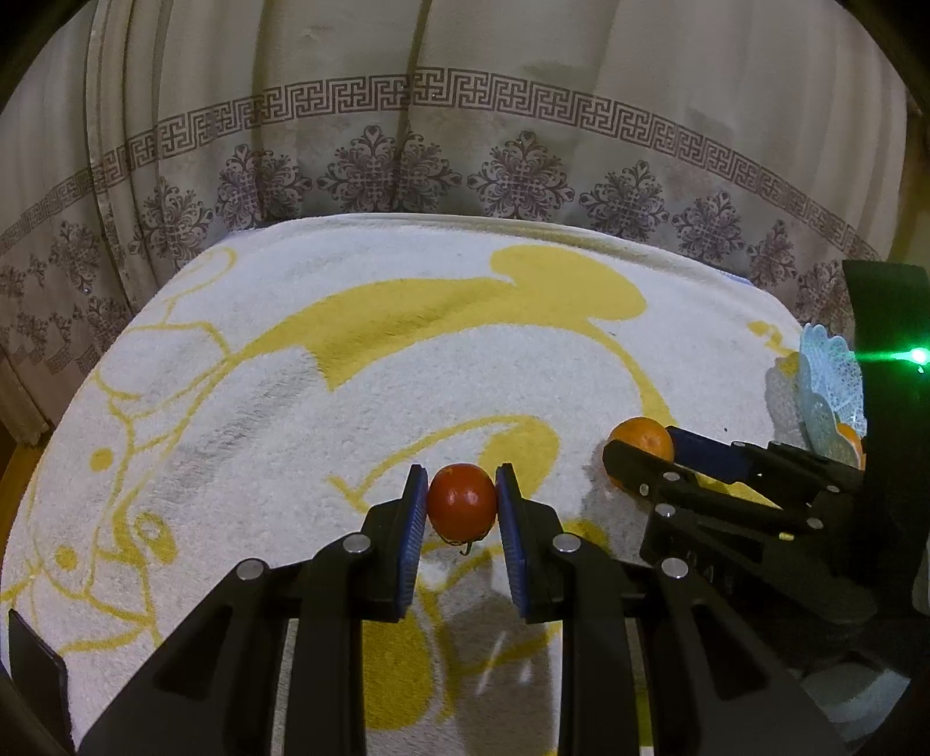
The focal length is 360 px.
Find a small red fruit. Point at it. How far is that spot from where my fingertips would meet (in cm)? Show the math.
Where the fingertips would meet: at (460, 476), depth ≈ 13.1 cm
Small red fruit: at (462, 501), depth ≈ 10.6 cm
Ahead = object depth - fingertip depth = 10.6 - 13.1 = -2.5 cm
Right of the fingertips ≈ 0.1 cm
Down from the fingertips ≈ 0.1 cm
Distance = √(ahead² + right² + down²) = √((-2.5)² + 0.1² + 0.1²) = 2.5 cm
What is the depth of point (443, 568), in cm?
14.0
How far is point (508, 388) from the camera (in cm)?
21.6
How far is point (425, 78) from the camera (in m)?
0.281
